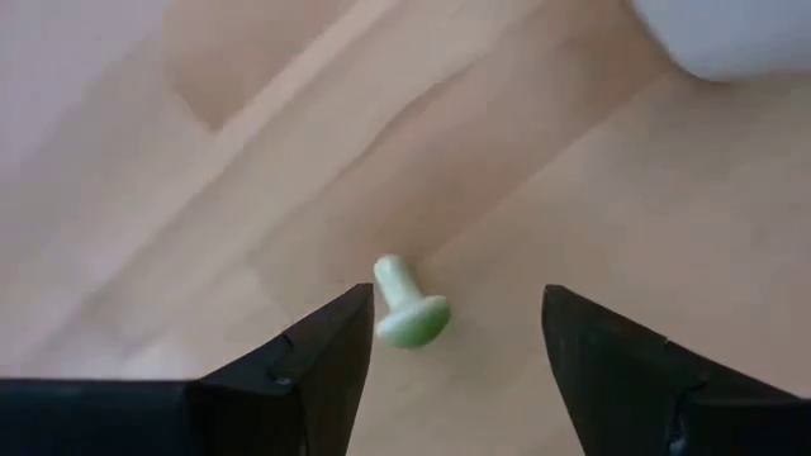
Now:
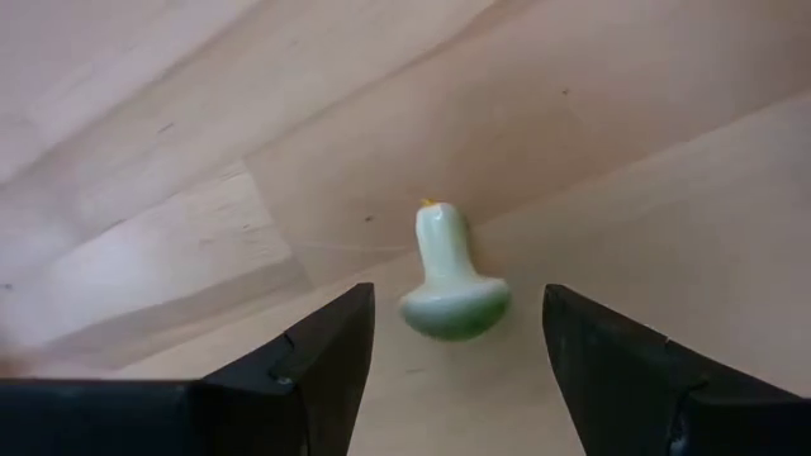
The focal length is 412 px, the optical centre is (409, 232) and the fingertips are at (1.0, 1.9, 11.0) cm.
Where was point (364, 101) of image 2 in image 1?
[321, 201]
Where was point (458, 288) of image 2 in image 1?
[409, 308]
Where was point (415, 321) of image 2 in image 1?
[386, 339]
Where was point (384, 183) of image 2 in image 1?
[347, 252]
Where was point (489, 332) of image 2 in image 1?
[439, 337]
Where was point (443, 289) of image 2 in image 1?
[399, 312]
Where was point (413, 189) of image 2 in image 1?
[368, 251]
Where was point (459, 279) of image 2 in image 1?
[410, 302]
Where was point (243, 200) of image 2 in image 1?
[250, 292]
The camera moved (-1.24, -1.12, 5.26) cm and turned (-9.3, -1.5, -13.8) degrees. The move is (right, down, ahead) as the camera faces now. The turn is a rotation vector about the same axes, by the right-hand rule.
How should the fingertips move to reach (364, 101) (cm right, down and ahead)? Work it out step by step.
Match in image 1: (321, 201)
Lens distortion: small
With the camera's turn undone = (321, 201) rotated by (9.3, 1.5, 13.8) degrees = (348, 114)
Shift in x = 348 − 364 = -16 px
Pixels from centre = 348 − 409 = -61 px
Depth = (focal length × move right − pixels from centre × move ahead) / shift = (412 × (-1.24) − (-61) × 5.26) / (-16) = (-510.88 − (-320.86)) / (-16) = -190.02 / (-16) = 11.9 cm
Right of the camera = (x − centre x) × depth / focal length = (364 − 409) × 11.9 / 412 = -1.3 cm
Down from the camera = (y − centre y) × depth / focal length = (101 − 232) × 11.9 / 412 = -3.8 cm
From the fingertips = (right, down, depth) − fingertips = (-1.3, -3.8, 11.9) − (1.0, 1.9, 11.0) = (-2.3, -5.7, 0.9) cm
Would closing now pinch that exact spot? no
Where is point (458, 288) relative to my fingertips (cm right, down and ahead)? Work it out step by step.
Match in image 1: (409, 308)
Lens distortion: small
With the camera's turn undone = (409, 308) rotated by (9.3, 1.5, 13.8) degrees = (410, 240)
Shift in x = 410 − 458 = -48 px
Pixels from centre = 410 − 409 = 1 px
Depth = (focal length × move right − pixels from centre × move ahead) / shift = (412 × (-1.24) − 1 × 5.26) / (-48) = (-510.88 − 5.26) / (-48) = -516.14 / (-48) = 10.8 cm
Right of the camera = (x − centre x) × depth / focal length = (458 − 409) × 10.8 / 412 = 1.3 cm
Down from the camera = (y − centre y) × depth / focal length = (288 − 232) × 10.8 / 412 = 1.5 cm
From the fingertips = (right, down, depth) − fingertips = (1.3, 1.5, 10.8) − (1.0, 1.9, 11.0) = (0.3, -0.4, -0.2) cm
Would closing now pinch that exact spot? yes
